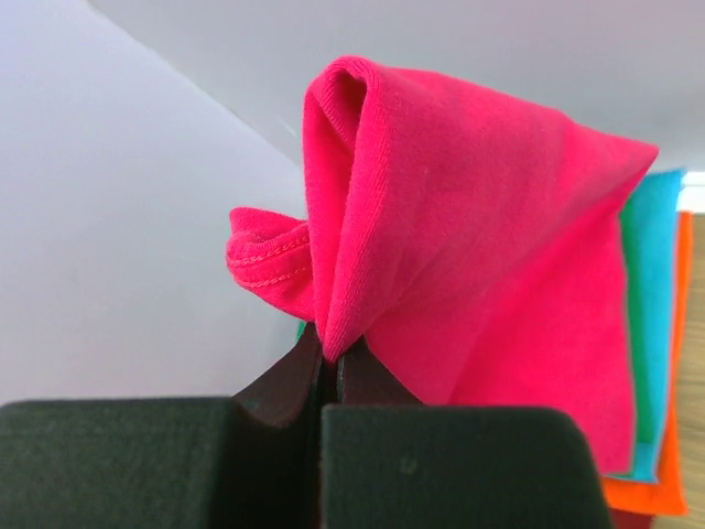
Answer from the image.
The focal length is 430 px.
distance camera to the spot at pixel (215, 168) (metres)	0.42
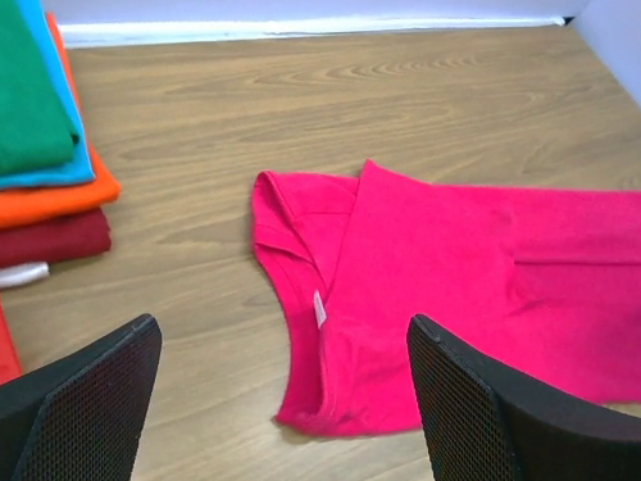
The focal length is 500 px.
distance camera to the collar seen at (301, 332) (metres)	0.41
